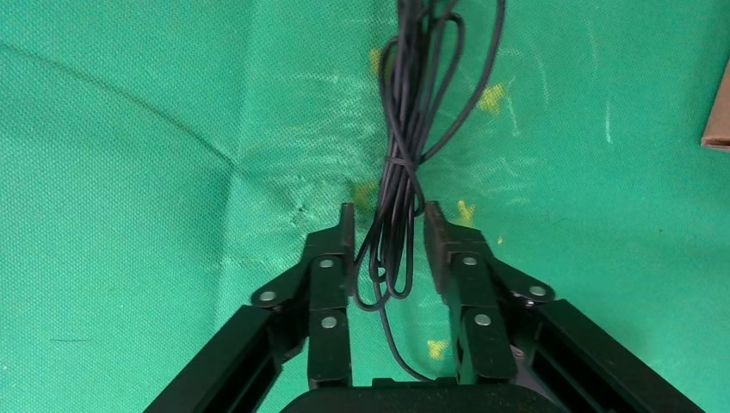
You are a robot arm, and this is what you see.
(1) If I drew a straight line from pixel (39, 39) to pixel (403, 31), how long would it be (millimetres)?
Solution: It comes to 136 millimetres.
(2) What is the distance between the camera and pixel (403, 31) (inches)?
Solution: I'd say 6.0 inches.
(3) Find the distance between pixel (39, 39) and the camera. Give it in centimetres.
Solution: Roughly 13.6 centimetres from the viewpoint.
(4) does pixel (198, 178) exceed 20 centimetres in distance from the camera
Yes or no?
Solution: no
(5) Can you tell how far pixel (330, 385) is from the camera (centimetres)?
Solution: 7.1 centimetres.
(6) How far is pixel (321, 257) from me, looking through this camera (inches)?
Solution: 4.3 inches.
